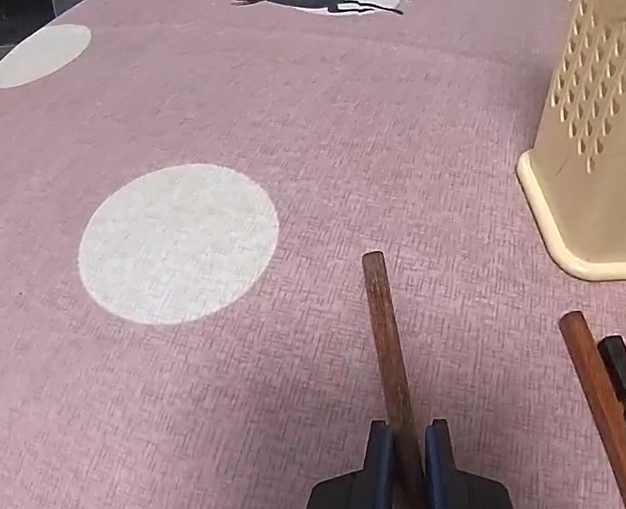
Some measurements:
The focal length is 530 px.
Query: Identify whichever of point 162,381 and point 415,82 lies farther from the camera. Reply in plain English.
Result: Point 415,82 is more distant.
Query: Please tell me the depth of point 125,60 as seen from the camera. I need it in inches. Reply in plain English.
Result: The depth is 10.0 inches.
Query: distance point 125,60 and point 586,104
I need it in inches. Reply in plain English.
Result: ~8.8 inches
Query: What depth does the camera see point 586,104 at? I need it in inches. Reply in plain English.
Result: Roughly 5.4 inches from the viewpoint.
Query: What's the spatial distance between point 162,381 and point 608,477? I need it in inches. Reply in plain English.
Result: Approximately 4.9 inches.
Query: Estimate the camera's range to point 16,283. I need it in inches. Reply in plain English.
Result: Roughly 6.5 inches.
